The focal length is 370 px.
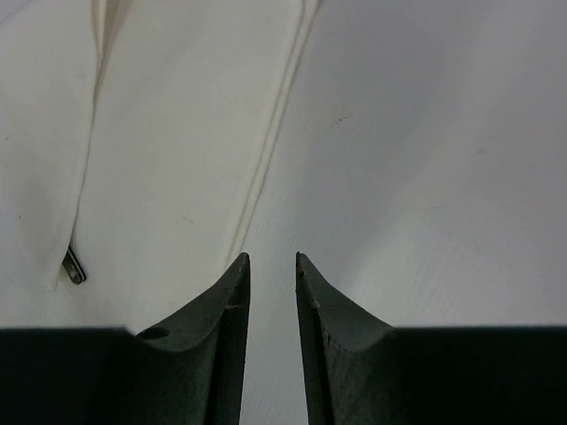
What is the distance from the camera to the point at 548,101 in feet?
0.85

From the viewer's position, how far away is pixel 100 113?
0.32m

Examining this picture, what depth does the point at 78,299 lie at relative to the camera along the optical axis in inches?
14.62

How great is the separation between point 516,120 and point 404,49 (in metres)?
0.09

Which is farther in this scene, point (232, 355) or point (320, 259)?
point (320, 259)

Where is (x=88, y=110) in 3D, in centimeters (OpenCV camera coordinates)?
(-17.3, -9.1, 32.3)

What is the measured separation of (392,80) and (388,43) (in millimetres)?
26

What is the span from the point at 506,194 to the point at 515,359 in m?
0.29

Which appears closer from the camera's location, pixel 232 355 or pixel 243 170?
pixel 232 355

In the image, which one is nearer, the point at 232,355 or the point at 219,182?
the point at 232,355

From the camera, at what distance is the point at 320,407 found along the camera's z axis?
0.246 feet

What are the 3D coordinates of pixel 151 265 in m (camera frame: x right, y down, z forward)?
(-0.124, 0.049, 0.346)

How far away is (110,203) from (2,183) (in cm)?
12.1

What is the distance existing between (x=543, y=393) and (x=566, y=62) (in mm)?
303

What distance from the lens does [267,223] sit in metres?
0.32

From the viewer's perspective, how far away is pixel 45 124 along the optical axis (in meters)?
0.34

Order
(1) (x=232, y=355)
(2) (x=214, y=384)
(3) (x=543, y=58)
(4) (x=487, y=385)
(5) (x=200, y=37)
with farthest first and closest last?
(5) (x=200, y=37) → (3) (x=543, y=58) → (1) (x=232, y=355) → (2) (x=214, y=384) → (4) (x=487, y=385)

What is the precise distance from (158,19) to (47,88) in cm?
12.4

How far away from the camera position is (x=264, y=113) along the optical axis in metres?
0.29

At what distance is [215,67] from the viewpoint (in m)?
0.29

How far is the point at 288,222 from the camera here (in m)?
0.31

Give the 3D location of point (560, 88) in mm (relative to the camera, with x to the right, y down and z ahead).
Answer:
(191, -85, 256)

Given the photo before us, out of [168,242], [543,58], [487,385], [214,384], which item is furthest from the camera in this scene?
[168,242]
